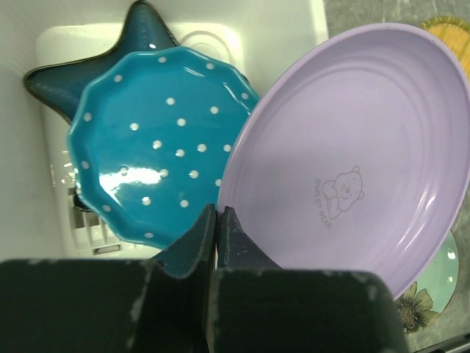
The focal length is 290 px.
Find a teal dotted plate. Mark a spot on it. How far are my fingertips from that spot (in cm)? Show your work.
Where the fingertips would meet: pixel (222, 212), depth ~ 14.9 cm
Teal dotted plate: pixel (154, 162), depth ~ 28.4 cm
Forward = object depth - fingertip depth = 28.4 - 14.9 = 13.5 cm
Right of the fingertips ~ -7.3 cm
Down from the fingertips ~ -3.4 cm
Distance = sqrt(forward**2 + right**2 + down**2) = sqrt(13.5**2 + (-7.3)**2 + (-3.4)**2) = 15.7 cm
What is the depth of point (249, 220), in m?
0.168
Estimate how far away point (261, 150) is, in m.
0.156
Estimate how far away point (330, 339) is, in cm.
2.9
